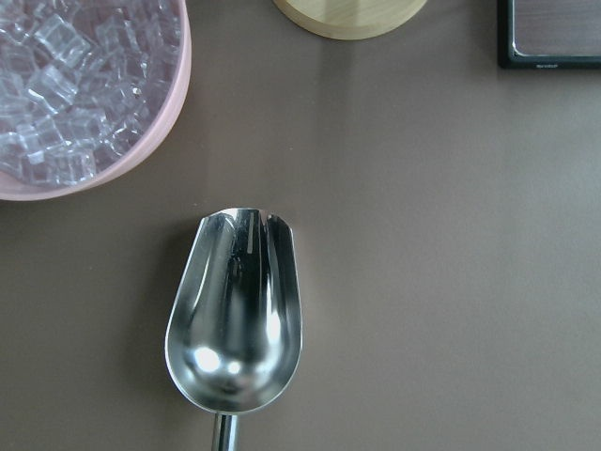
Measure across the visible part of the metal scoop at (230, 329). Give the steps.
True size ≈ 9.6 cm
Edge pixels: (167, 329), (300, 329)
Size in pixels = 300 - 167 = 133 px
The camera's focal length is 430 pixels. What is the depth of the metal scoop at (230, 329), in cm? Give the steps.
Depth = focal length * true size / size in pixels = 430 * 9.6 / 133 = 31.0 cm
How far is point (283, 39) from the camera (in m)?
0.349
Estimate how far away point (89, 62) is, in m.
0.302
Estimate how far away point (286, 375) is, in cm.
31.0
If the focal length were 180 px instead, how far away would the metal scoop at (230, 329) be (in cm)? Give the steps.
Depth = focal length * true size / size in pixels = 180 * 9.6 / 133 = 13.0 cm
